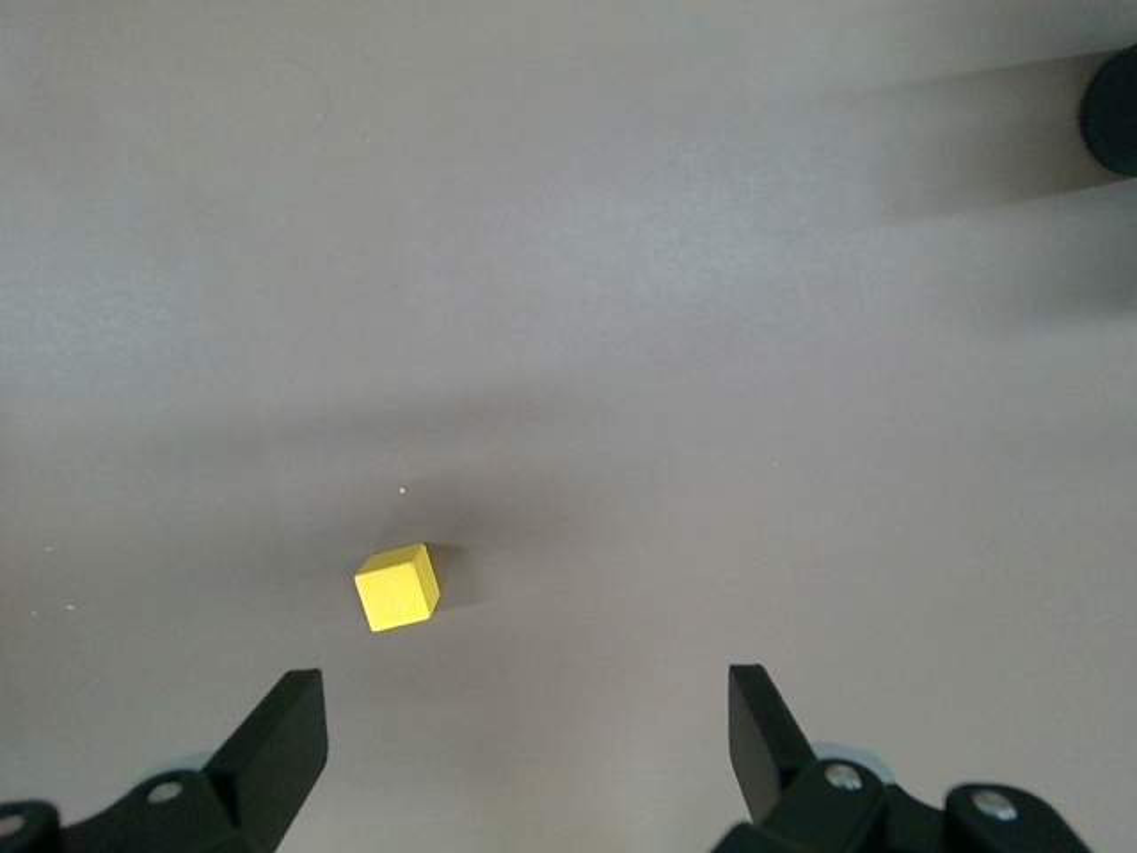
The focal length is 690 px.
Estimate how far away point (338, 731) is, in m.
0.61
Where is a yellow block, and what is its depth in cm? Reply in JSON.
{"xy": [397, 585], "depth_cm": 52.9}
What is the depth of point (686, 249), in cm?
53.7
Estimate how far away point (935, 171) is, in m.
0.53
